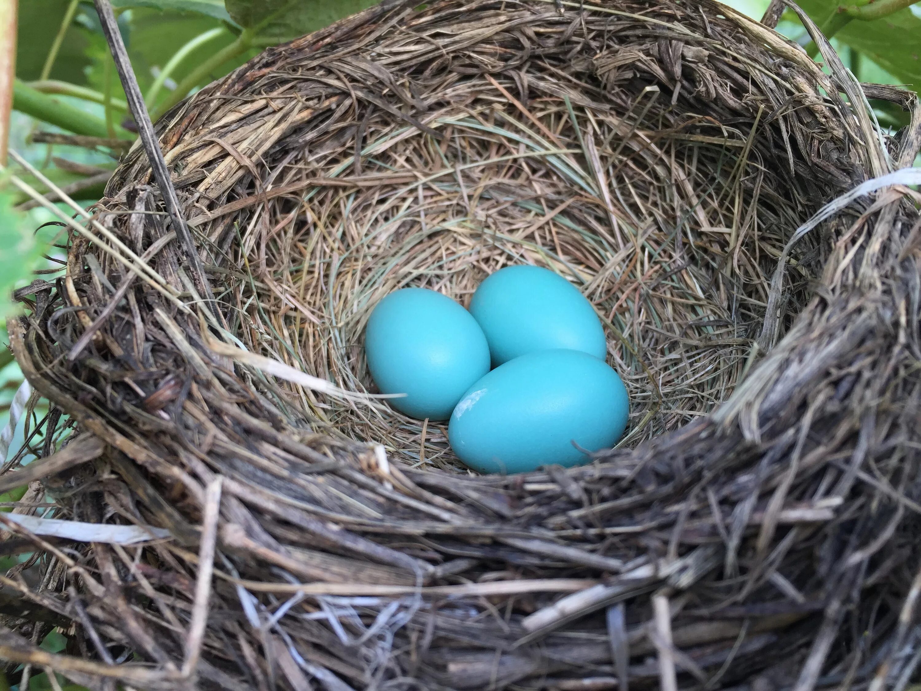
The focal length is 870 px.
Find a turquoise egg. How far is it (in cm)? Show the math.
Location: (540, 413)
Edge pixels: (448, 437), (624, 389)
Apparent size = √((624 - 448)² + (437 - 389)²) = 182 px
Physical size ≈ 2.8 cm
Distance from the camera = focal length × physical size / apparent size = 870 × 2.8 / 182 = 13.4 cm
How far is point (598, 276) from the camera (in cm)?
16.1
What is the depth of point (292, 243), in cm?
15.3
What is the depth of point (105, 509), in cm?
10.8
